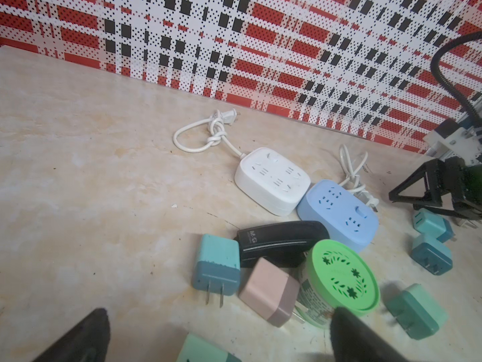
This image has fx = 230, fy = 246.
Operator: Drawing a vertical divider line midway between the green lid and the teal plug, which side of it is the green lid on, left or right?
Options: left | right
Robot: right
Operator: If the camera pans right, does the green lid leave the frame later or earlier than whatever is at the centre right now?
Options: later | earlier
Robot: later
